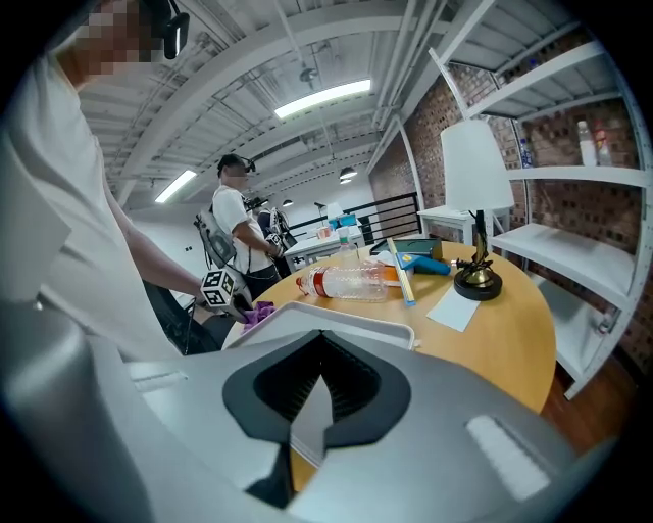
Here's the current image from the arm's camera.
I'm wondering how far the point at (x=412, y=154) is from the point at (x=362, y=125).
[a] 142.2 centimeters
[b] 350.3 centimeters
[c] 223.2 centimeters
a
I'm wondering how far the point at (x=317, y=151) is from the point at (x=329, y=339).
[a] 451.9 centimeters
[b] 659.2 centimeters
a
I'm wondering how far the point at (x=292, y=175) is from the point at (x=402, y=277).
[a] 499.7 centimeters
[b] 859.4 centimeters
a
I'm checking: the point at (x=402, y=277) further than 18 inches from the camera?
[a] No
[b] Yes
a
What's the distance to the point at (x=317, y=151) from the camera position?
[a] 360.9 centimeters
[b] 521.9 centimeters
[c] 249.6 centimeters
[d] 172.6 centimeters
a
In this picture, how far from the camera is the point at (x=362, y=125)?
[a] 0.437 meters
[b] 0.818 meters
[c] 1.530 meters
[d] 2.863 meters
d
